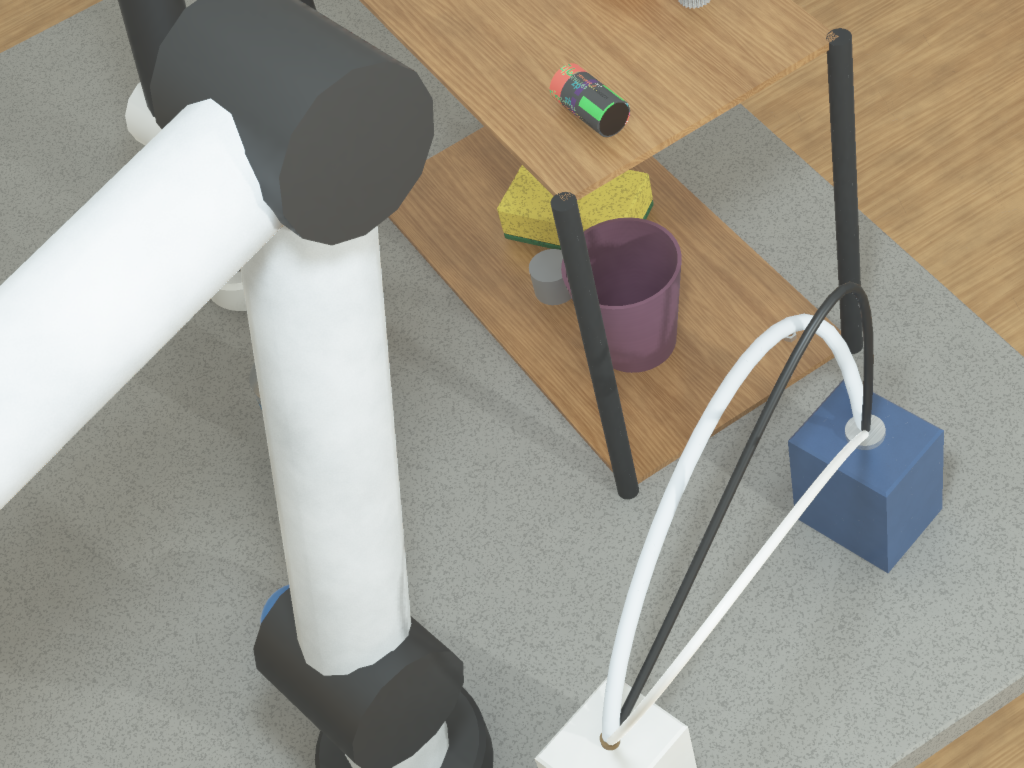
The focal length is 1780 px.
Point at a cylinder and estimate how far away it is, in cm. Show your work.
Position in the image: (548, 277)
Endpoints: (543, 251), (554, 304)
Span in pixels = √((554 − 543)² + (304 − 251)²) = 54 px
True span ≈ 4.4 cm
Distance from the camera = focal length × true span / span in pixels = 1780 × 4.4 / 54 = 145.0 cm
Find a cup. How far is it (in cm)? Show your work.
Position in the image: (632, 278)
Endpoints: (627, 218), (658, 365)
Span in pixels = √((658 − 627)² + (365 − 218)²) = 150 px
True span ≈ 11.8 cm
Distance from the camera = focal length × true span / span in pixels = 1780 × 11.8 / 150 = 140.0 cm
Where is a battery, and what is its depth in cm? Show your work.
Position in the image: (589, 100)
Endpoints: (555, 73), (623, 126)
Span in pixels = √((623 − 555)² + (126 − 73)²) = 86 px
True span ≈ 5.6 cm
Distance from the camera = focal length × true span / span in pixels = 1780 × 5.6 / 86 = 115.9 cm
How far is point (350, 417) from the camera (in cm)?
92.2
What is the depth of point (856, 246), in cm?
128.1
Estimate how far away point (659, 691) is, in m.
0.931
